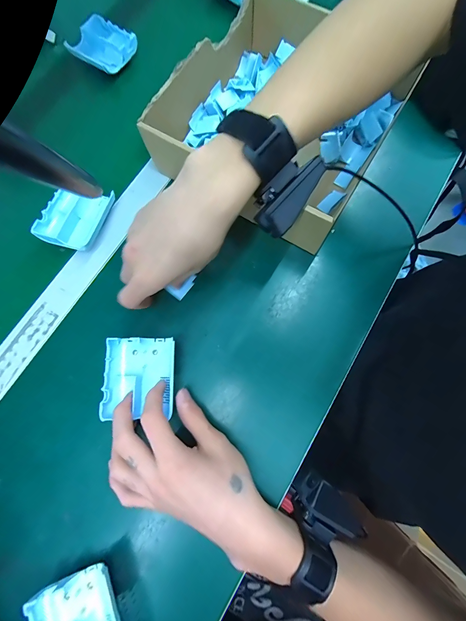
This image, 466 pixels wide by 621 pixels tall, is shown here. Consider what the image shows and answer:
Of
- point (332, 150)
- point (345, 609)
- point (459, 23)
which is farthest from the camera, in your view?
point (332, 150)

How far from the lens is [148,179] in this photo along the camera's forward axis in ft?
1.175

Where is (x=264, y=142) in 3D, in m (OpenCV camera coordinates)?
(0.022, -0.117, 0.195)

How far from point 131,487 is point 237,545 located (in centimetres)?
10.1

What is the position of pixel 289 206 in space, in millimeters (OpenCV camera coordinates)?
(47, -88, 238)

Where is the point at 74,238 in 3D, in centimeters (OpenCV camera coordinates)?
(-18.5, -8.5, 33.3)

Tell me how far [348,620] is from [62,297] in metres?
0.415

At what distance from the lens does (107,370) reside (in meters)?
0.285

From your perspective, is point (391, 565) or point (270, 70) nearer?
point (391, 565)

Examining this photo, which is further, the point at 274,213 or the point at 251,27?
the point at 251,27

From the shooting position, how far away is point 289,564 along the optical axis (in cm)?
22.9

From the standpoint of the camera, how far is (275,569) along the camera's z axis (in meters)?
0.231

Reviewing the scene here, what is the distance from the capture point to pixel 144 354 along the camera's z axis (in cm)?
29.9

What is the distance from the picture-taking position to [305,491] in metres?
0.258

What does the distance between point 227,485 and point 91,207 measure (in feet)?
1.108

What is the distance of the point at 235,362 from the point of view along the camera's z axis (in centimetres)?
32.3

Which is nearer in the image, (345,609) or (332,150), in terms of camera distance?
(345,609)

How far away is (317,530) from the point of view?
0.254 meters

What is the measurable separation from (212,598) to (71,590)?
0.137 meters

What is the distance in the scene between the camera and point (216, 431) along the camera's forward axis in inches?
10.49

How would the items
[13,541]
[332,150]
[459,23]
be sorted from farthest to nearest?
1. [332,150]
2. [13,541]
3. [459,23]

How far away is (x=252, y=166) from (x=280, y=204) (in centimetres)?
4.3

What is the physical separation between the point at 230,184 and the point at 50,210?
0.251 meters
